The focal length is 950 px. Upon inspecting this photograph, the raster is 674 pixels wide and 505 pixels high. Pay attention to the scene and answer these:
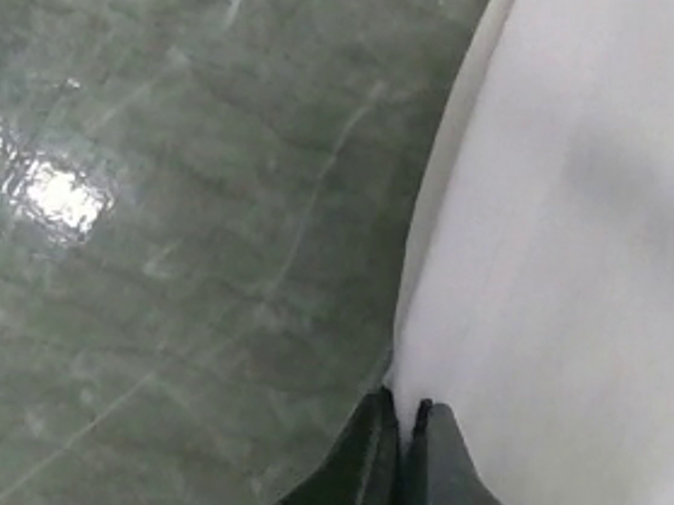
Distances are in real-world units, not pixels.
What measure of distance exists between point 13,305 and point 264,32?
0.059 m

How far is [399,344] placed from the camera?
16.7 cm

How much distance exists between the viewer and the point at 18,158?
152mm

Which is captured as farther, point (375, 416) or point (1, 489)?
point (1, 489)

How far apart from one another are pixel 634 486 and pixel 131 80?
0.118 meters

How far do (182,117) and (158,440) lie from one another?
5.6 centimetres

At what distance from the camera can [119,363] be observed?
16.3cm

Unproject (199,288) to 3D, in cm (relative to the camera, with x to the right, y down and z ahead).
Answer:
(-2.2, 0.6, 16.1)

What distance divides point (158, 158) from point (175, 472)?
5.6 cm

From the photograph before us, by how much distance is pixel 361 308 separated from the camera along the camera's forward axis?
16.5cm

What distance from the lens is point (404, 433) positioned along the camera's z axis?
5.15 inches

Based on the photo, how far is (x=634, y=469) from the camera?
0.583ft

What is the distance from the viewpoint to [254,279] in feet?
0.529

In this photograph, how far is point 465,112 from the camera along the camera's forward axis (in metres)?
0.157

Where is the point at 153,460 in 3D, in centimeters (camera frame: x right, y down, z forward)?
(-3.2, 3.7, 16.8)

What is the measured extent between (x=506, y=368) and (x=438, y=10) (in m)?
0.063

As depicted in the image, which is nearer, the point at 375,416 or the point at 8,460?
the point at 375,416

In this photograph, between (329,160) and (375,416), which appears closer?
(375,416)

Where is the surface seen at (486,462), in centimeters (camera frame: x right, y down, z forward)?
(2.8, 3.9, 17.3)

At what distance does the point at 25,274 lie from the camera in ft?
0.516
